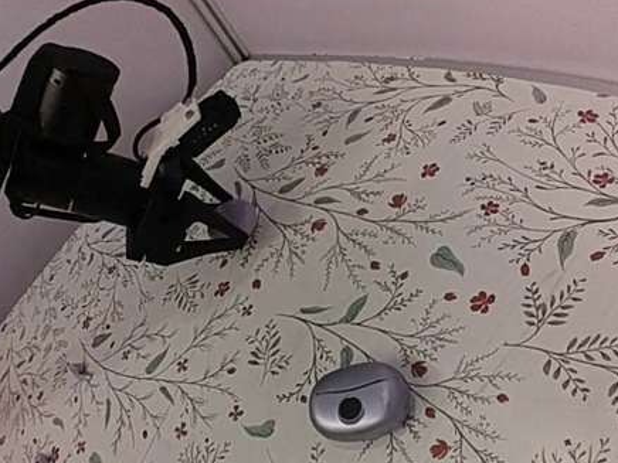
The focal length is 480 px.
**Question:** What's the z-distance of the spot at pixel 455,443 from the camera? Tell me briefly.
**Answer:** The depth is 248 millimeters.

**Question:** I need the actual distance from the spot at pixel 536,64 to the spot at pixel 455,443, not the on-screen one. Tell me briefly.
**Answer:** 366 millimeters or so.

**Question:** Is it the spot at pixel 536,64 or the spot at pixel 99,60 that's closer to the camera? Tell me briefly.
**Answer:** The spot at pixel 99,60.

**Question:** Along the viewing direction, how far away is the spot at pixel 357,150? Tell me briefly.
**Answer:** Its depth is about 468 millimeters.

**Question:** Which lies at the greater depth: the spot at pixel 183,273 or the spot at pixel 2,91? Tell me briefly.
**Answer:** The spot at pixel 2,91 sits farther back.

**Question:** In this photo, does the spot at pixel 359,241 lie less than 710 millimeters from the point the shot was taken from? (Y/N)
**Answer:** Y

